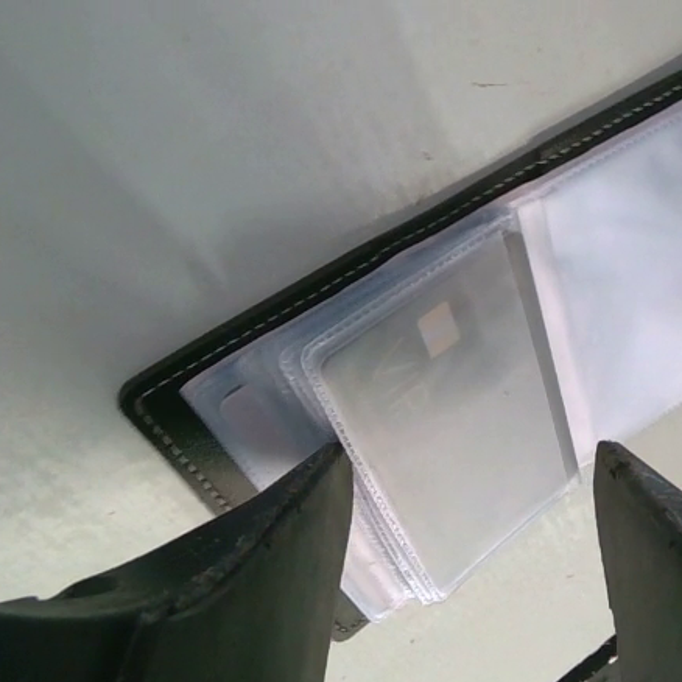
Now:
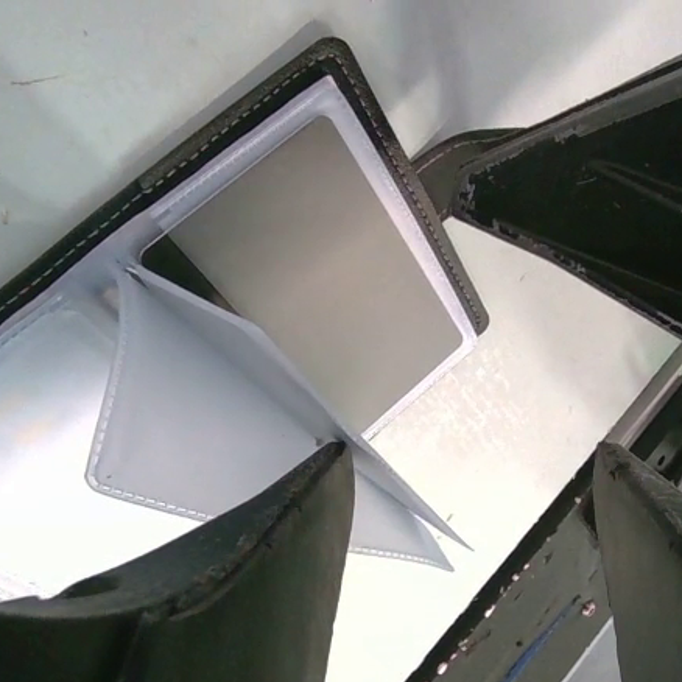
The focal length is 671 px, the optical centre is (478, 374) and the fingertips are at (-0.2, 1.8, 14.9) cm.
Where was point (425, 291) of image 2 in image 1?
out of view
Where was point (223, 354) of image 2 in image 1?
[531, 332]
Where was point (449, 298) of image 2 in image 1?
out of view
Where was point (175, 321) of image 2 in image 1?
[518, 291]
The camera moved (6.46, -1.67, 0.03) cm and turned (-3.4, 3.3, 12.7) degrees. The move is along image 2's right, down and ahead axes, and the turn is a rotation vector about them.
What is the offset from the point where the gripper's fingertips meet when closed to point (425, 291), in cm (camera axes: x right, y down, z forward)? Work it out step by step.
Match in image 1: out of view, so can't triangulate
Depth ≈ 20.1 cm
Right of the camera = (x - centre x) · depth / focal length = (425 - 478) · 20.1 / 671 = -1.6 cm
Down from the camera = (y - centre y) · depth / focal length = (291 - 374) · 20.1 / 671 = -2.5 cm
Offset = (right, down, depth) - fingertips = (-1.6, -2.5, 20.1) - (-0.2, 1.8, 14.9) = (-1.4, -4.3, 5.2) cm
Would the fingertips close on that exact spot? no
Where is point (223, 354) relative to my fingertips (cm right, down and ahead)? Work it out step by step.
Match in image 1: (531, 332)
Lens distortion: small
Without the rotation = (531, 332) rotated by (3.4, -3.3, -12.7) degrees = (478, 286)
Disparity in x = 478 - 223 = 255 px
Pixels from centre = 478 - 478 = 0 px
Depth = (focal length · move right - pixels from centre · move ahead) / disparity = (671 · 6.46 - 0 · 0.03) / 255 = (4334.66 - 0) / 255 = 4334.66 / 255 = 17.0 cm
Right of the camera = (x - centre x) · depth / focal length = (223 - 478) · 17.0 / 671 = -6.5 cm
Down from the camera = (y - centre y) · depth / focal length = (354 - 374) · 17.0 / 671 = -0.5 cm
Offset = (right, down, depth) - fingertips = (-6.5, -0.5, 17.0) - (-0.2, 1.8, 14.9) = (-6.3, -2.3, 2.1) cm
Would the fingertips close on that exact spot? no
